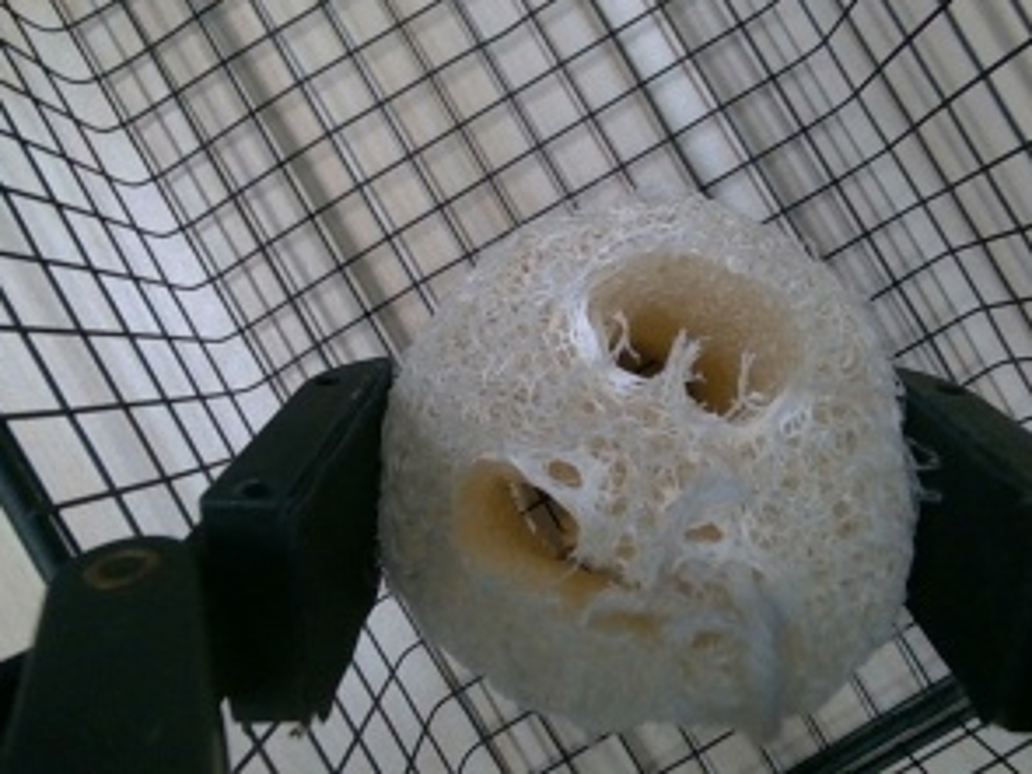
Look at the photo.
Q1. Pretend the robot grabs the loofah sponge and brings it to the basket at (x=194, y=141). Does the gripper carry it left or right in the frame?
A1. Left

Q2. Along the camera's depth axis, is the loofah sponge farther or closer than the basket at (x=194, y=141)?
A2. Closer

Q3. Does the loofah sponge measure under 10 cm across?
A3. Yep

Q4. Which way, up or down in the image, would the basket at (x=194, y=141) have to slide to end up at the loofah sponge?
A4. Down

